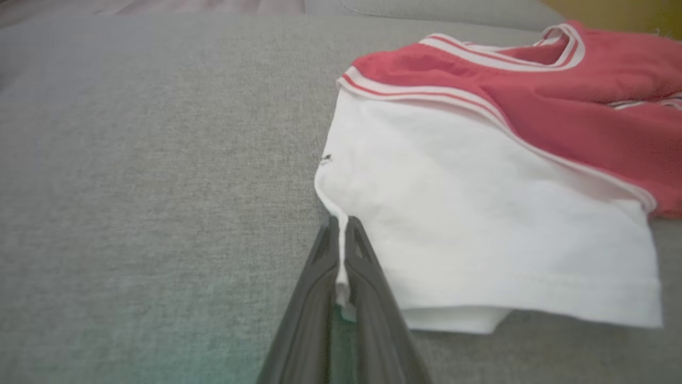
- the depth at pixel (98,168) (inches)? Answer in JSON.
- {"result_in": 4.2}
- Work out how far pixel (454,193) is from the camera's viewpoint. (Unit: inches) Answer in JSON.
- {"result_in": 4.6}
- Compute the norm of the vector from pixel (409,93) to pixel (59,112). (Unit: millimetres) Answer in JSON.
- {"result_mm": 187}
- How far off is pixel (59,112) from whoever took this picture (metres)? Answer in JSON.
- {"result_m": 0.128}
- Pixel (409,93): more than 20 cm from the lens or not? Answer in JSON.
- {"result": false}
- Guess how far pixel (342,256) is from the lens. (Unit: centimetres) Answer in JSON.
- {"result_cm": 8.5}
